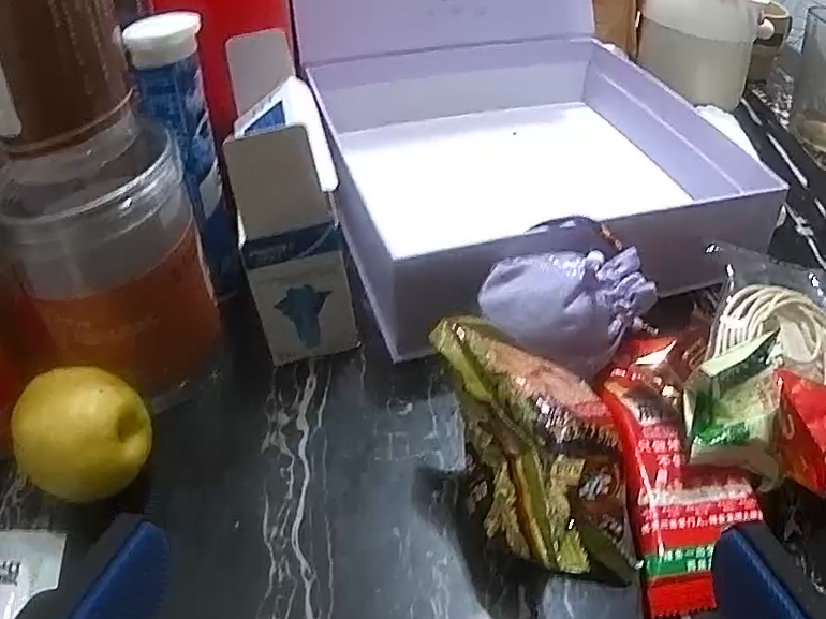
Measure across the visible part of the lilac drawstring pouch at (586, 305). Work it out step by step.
Actual span ≈ 5.5 cm
Opposite edges: (524, 256), (625, 336)
Apparent span = √((625 − 524)² + (336 − 256)²) = 129 px
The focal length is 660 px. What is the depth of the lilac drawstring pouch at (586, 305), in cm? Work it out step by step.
Depth = focal length × actual span ÷ apparent span = 660 × 5.5 ÷ 129 = 28.1 cm
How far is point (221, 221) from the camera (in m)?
0.302
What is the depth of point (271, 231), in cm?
24.8
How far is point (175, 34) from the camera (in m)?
0.232
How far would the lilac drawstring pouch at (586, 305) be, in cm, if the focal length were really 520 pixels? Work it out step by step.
Depth = focal length × actual span ÷ apparent span = 520 × 5.5 ÷ 129 = 22.2 cm
